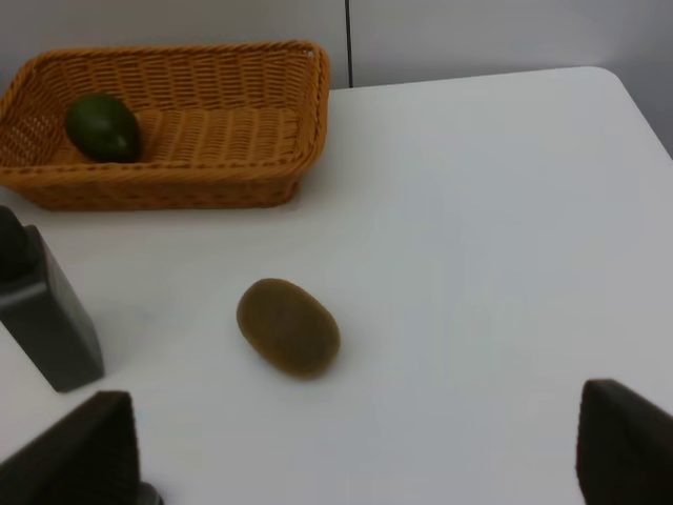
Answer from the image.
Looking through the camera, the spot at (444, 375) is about 43.5 centimetres away.
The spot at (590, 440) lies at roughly 11.4 centimetres from the camera.
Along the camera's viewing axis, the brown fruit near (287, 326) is 42.5 centimetres out.
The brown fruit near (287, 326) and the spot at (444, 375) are 11.3 centimetres apart.
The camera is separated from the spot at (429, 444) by 40.1 centimetres.
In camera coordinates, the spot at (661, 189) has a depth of 54.9 centimetres.
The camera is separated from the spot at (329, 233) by 54.1 centimetres.
